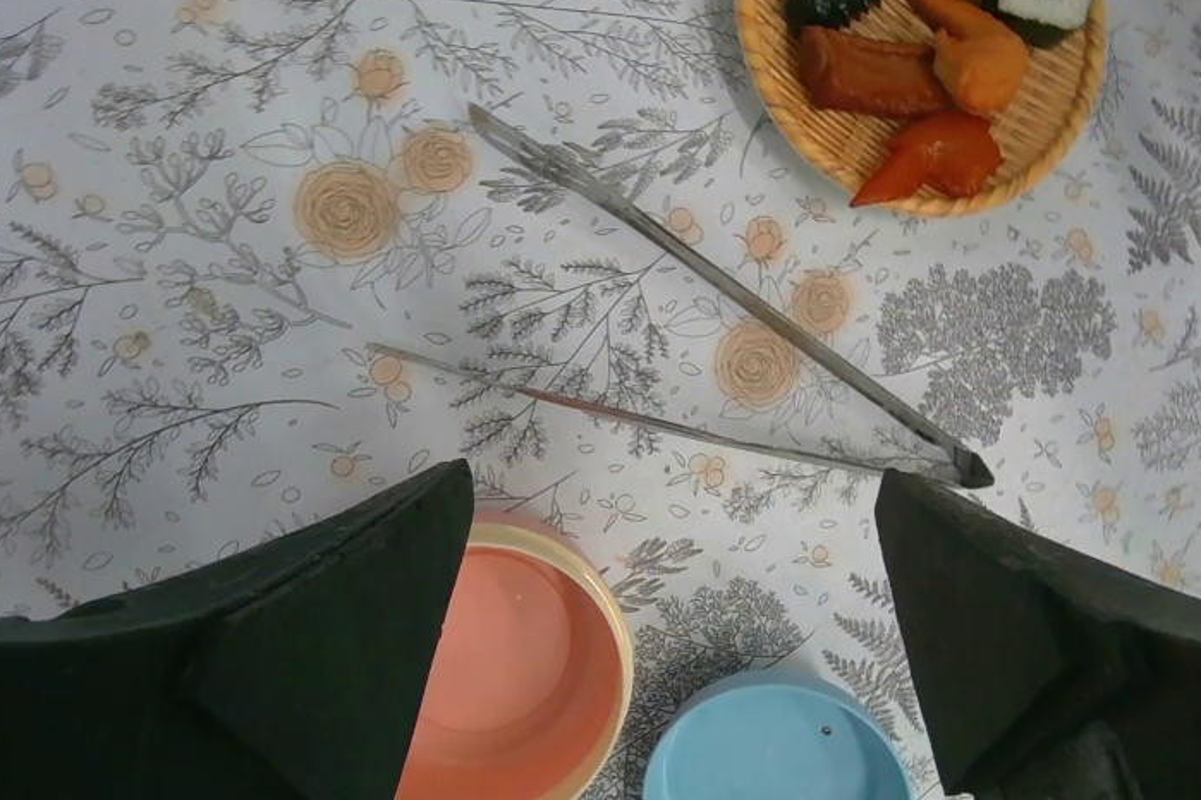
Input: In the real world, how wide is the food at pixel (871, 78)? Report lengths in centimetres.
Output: 3.2 centimetres
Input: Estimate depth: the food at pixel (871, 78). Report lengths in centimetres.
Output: 31.2 centimetres
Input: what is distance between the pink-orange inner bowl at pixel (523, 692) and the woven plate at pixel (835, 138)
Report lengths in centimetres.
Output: 27.3 centimetres
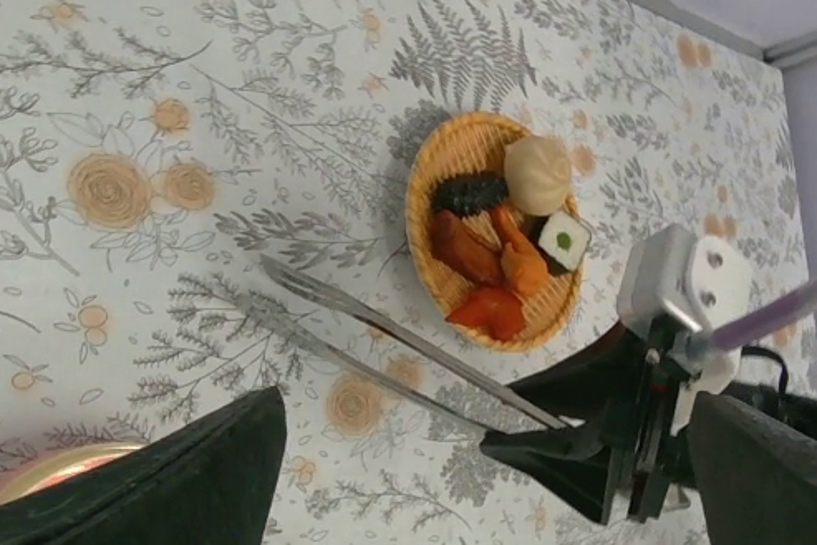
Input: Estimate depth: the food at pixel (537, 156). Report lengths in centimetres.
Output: 52.0 centimetres
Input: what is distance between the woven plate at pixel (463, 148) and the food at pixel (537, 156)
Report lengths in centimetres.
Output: 5.5 centimetres
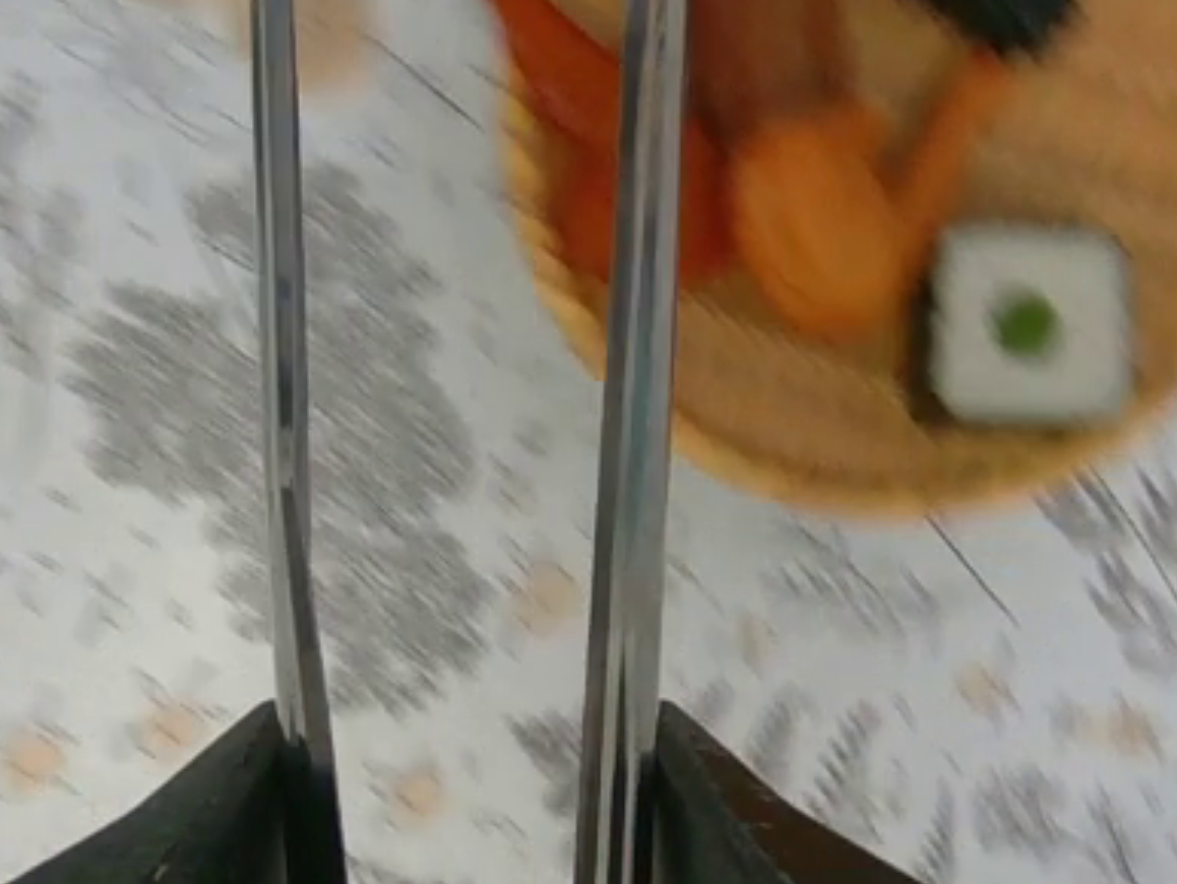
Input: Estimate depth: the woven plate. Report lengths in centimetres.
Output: 29.0 centimetres
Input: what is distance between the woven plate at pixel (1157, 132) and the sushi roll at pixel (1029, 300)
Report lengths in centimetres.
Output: 5.5 centimetres
